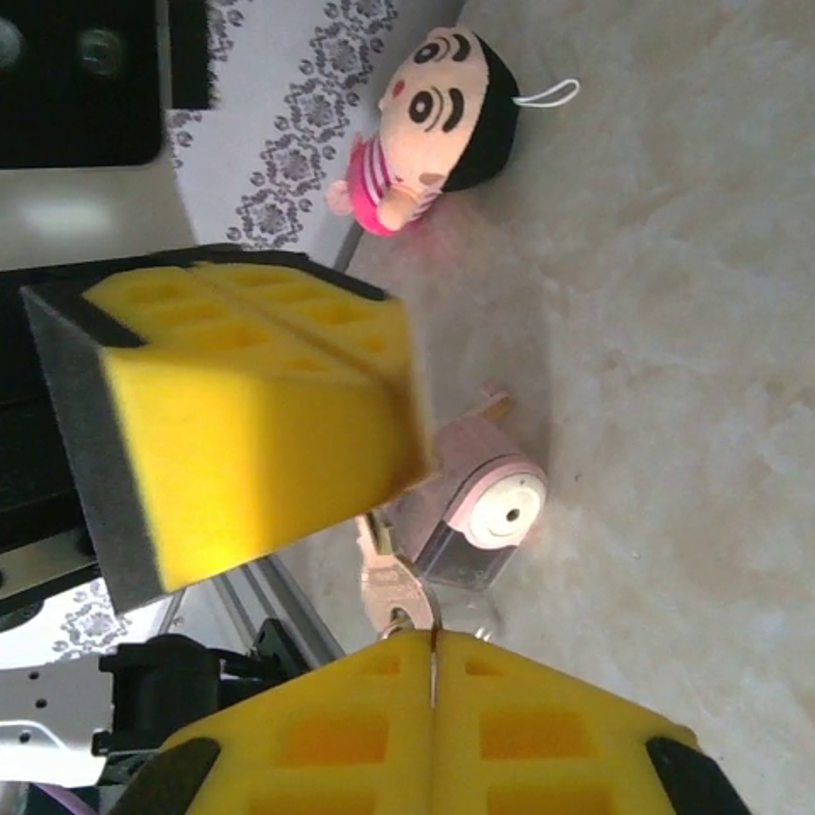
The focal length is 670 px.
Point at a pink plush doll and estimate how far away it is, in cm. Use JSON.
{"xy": [449, 106], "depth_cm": 45.8}
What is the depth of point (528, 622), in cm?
36.8
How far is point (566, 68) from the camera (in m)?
0.492
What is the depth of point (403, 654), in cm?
8.3
